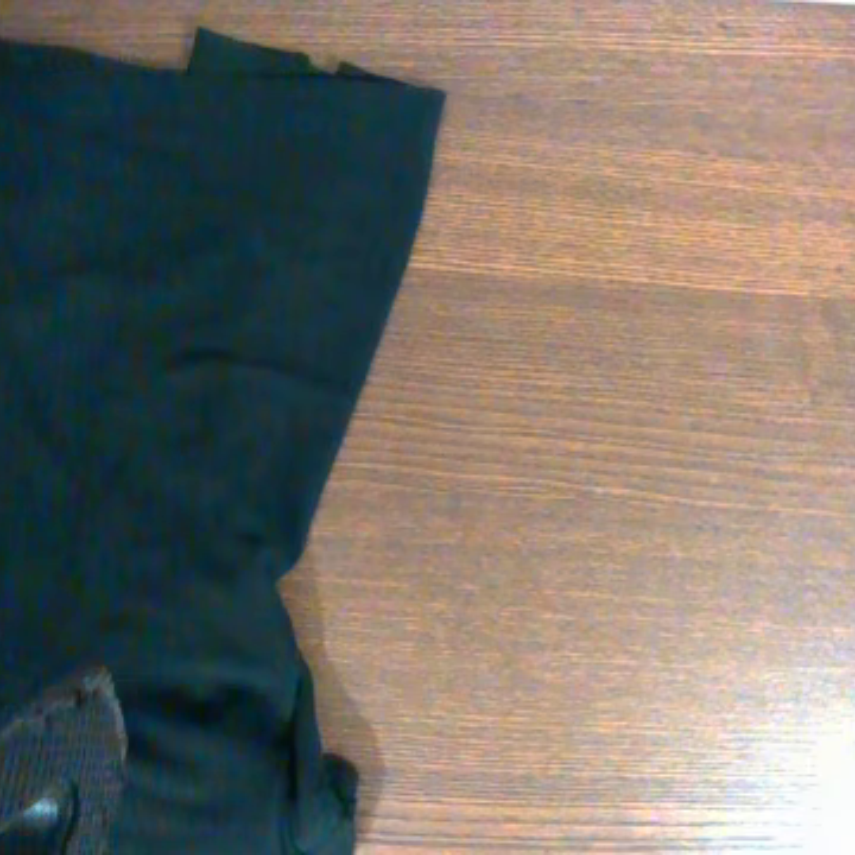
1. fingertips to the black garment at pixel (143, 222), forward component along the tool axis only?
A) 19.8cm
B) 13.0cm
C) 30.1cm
C
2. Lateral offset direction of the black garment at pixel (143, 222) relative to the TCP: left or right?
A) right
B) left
B
